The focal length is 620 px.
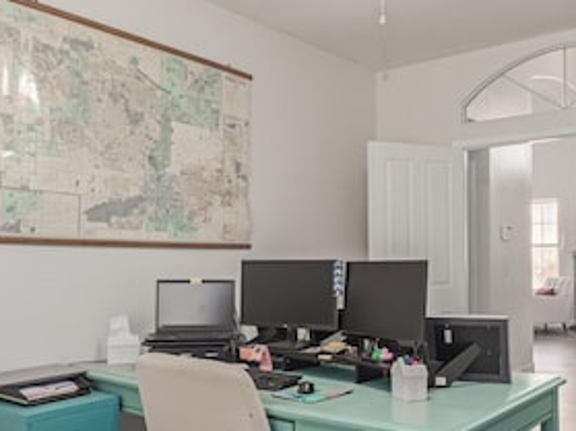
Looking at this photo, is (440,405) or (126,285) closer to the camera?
(440,405)

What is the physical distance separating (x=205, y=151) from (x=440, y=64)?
6.81 ft

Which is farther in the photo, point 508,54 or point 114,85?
point 508,54

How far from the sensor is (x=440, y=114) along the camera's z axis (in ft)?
15.2

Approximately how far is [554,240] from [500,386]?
326 inches

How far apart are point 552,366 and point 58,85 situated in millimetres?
5784

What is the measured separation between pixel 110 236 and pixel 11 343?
0.67 m

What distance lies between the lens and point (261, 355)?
260 centimetres

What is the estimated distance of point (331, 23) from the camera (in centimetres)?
400

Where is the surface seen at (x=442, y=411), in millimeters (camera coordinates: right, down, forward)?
(502, 631, 1900)

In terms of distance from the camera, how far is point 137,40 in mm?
3339

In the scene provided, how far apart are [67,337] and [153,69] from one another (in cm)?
145

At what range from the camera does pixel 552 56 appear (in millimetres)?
4118

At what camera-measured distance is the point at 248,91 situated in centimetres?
393

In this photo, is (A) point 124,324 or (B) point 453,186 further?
(B) point 453,186

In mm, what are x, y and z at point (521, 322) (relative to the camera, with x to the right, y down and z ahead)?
(2346, 1077, 5886)

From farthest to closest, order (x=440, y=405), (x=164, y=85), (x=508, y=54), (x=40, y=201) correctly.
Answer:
(x=508, y=54)
(x=164, y=85)
(x=40, y=201)
(x=440, y=405)

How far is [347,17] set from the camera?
3.88m

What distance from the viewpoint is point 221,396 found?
196cm

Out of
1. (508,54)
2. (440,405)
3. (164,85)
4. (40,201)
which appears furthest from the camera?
(508,54)

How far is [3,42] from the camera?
2.85m

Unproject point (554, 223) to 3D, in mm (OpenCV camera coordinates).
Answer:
(4398, 140, 9703)

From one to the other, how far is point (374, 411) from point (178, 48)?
94.9 inches
